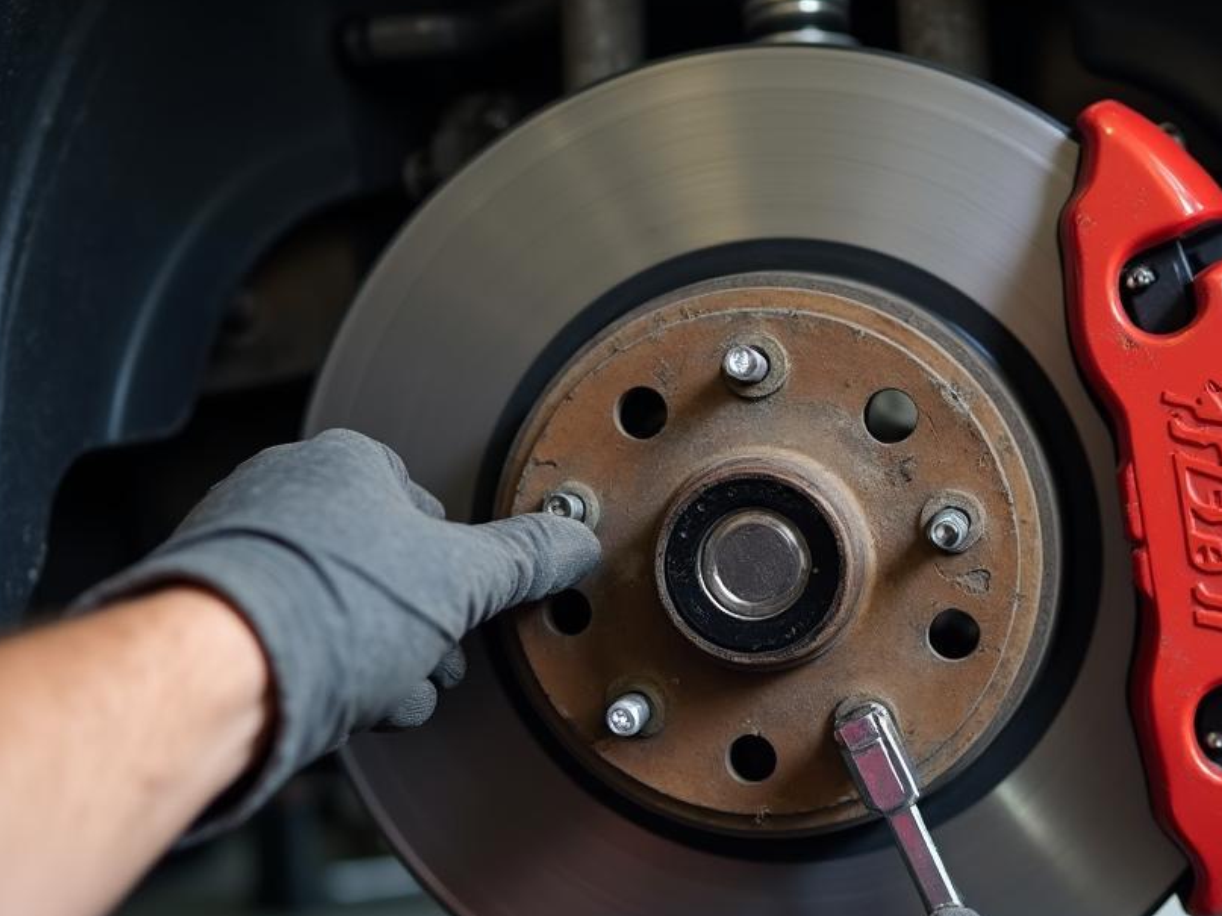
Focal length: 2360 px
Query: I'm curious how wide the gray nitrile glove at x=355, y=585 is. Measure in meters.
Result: The gray nitrile glove at x=355, y=585: about 0.086 meters.
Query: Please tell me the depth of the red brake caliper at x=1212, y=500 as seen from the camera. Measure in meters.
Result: About 0.749 meters from the camera.
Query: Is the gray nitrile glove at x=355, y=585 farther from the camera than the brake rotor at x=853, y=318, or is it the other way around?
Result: The farther one is the brake rotor.
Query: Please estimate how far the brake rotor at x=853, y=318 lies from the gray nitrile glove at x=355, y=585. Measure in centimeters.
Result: Close to 19.8 centimeters.
